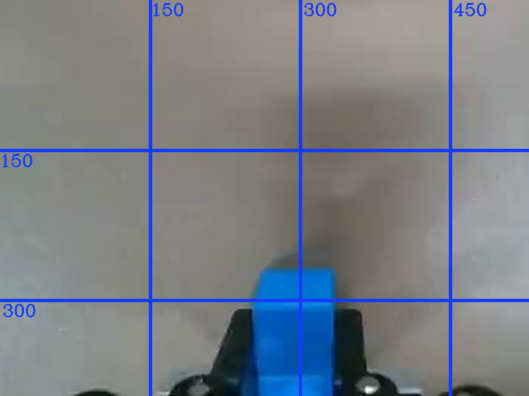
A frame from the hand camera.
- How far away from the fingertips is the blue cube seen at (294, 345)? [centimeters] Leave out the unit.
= 2.2
